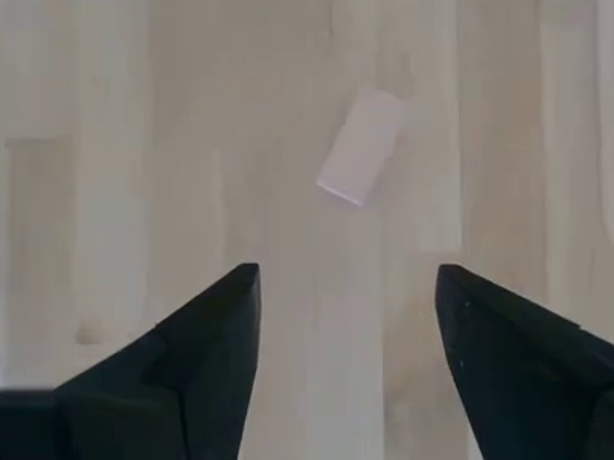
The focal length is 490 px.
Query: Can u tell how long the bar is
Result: 0.07 m
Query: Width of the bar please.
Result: 0.03 m
